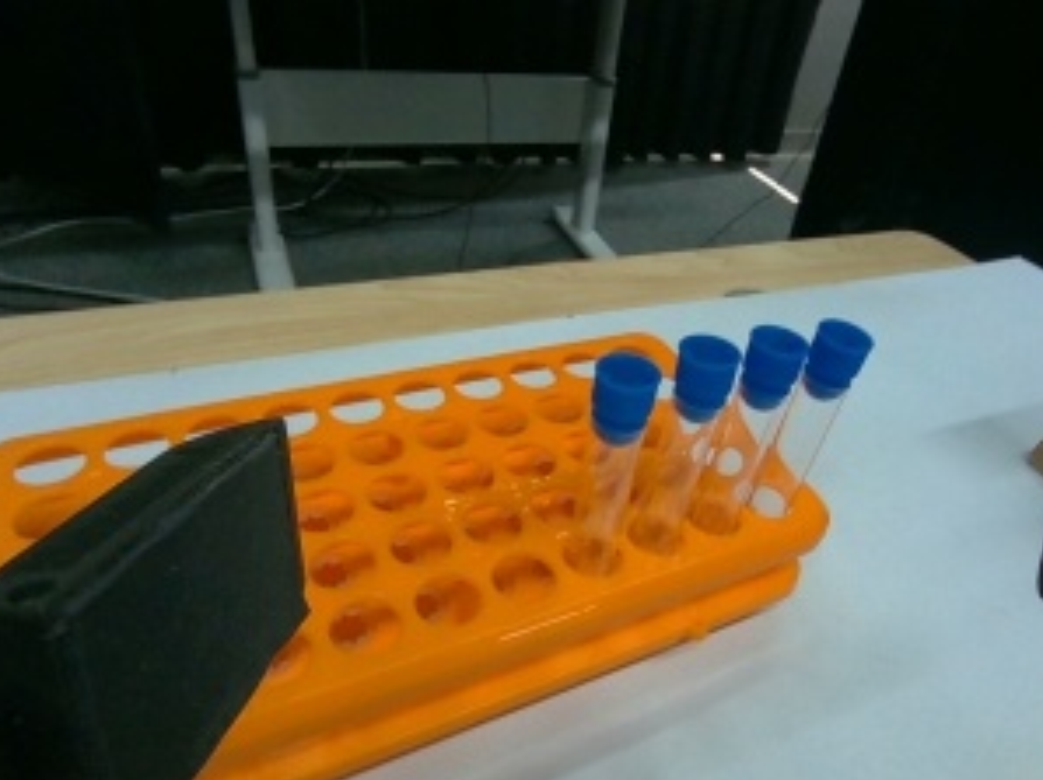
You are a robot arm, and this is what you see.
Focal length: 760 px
Can you estimate how long the blue cap at <628, 376> is, in inches?
It measures roughly 0.9 in.
I'd like to know the width of the blue cap at <628, 376>. Measure in inches.
Just about 0.6 in.
The orange rack — depth, in inches?
Roughly 7.9 in from the viewpoint.
